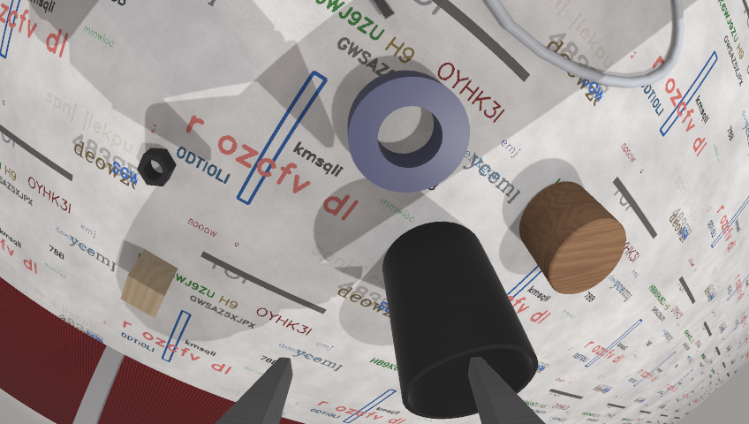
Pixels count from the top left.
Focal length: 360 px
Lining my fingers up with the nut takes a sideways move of 134 millimetres left.
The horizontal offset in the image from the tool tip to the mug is 31 millimetres right.
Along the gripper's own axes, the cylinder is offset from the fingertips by 105 millimetres right, 26 millimetres up and 70 millimetres forward.
